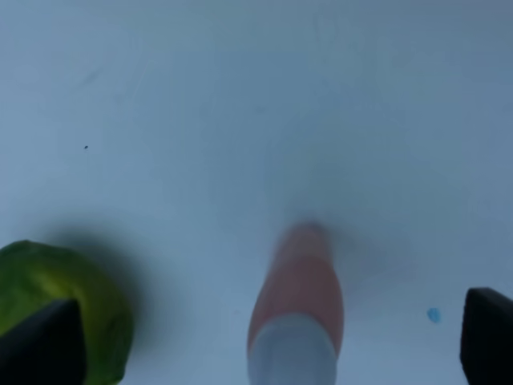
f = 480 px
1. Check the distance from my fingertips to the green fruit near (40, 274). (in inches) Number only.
5.9
